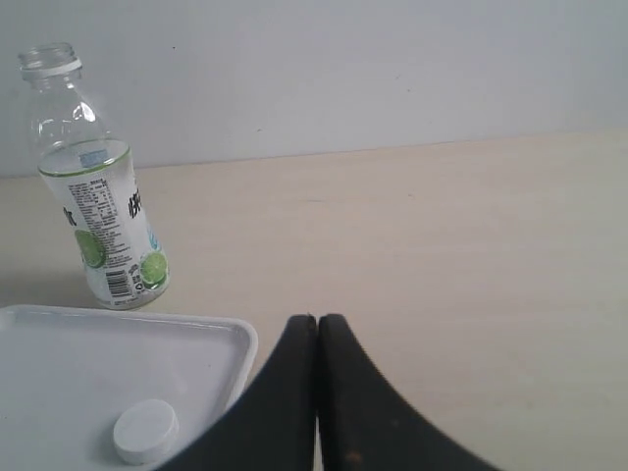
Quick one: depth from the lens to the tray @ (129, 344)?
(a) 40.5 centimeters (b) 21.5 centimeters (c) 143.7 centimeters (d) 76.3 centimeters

a

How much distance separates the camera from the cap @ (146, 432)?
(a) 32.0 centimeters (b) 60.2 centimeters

a

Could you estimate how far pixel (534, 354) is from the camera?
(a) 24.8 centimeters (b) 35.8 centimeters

b

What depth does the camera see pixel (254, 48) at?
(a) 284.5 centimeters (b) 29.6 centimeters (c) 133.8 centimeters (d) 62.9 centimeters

d

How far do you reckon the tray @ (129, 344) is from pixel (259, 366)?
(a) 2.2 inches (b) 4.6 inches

b

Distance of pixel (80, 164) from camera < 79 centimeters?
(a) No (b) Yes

b

